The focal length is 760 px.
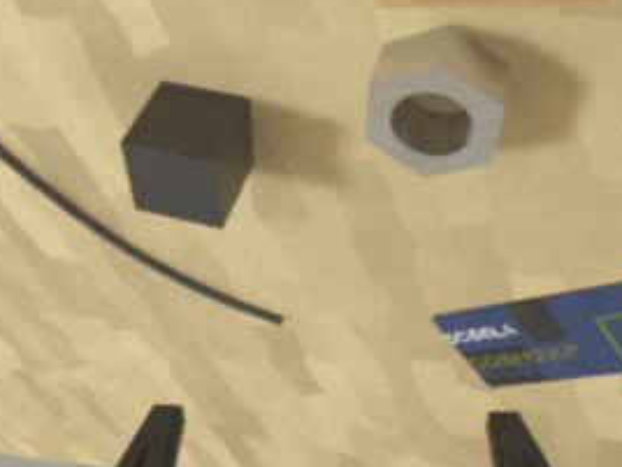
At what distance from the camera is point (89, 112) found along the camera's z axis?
0.939ft

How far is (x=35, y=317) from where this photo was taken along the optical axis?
427 millimetres

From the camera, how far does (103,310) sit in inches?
15.74

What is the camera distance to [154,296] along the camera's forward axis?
0.38 meters

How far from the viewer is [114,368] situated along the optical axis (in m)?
0.45

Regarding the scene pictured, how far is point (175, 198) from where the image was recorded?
25.7cm

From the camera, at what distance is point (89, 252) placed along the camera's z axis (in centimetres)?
36.1

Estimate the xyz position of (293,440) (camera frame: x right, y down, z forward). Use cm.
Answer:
(-1.0, 11.6, 45.2)

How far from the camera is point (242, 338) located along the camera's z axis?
15.02 inches
